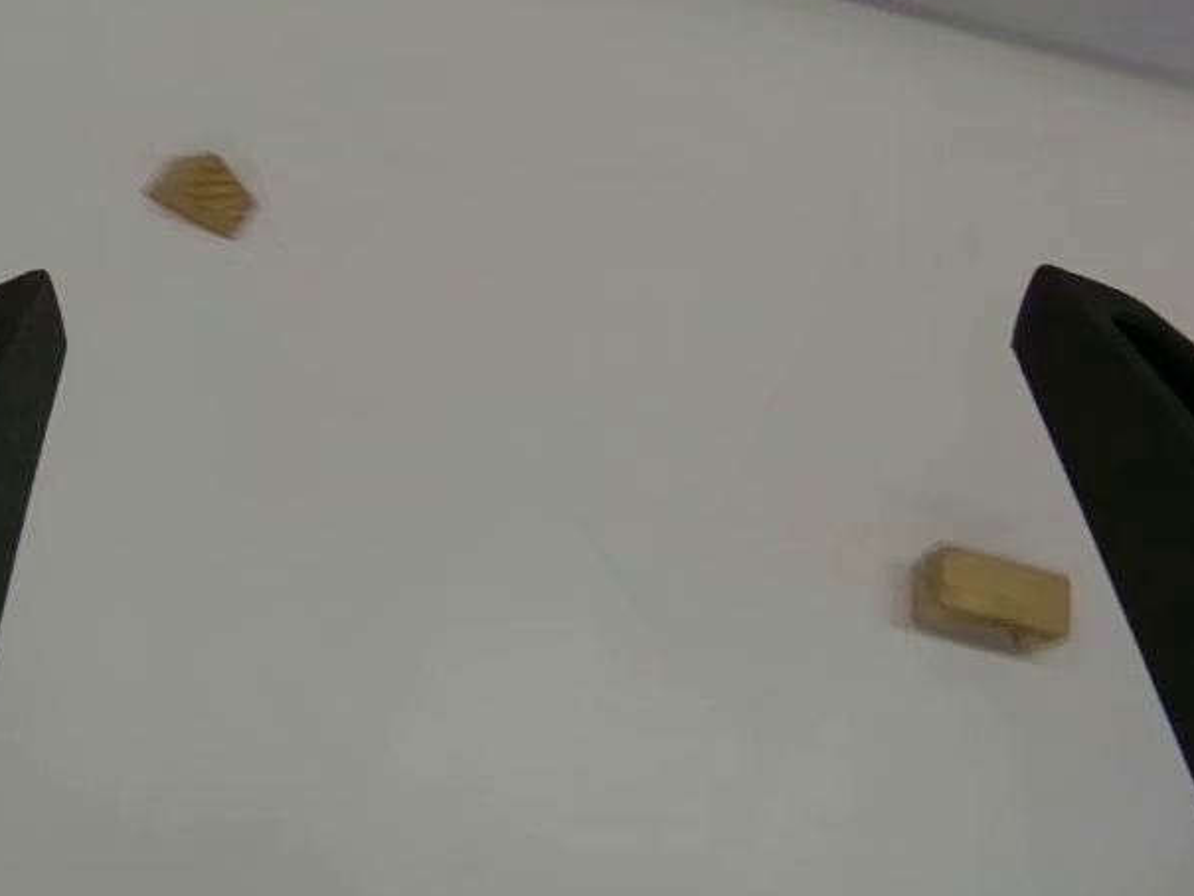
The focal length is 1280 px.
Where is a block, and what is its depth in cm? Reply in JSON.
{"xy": [987, 602], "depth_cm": 55.5}
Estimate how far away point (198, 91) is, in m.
0.65
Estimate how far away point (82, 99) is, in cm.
63.5
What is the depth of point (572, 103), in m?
0.69
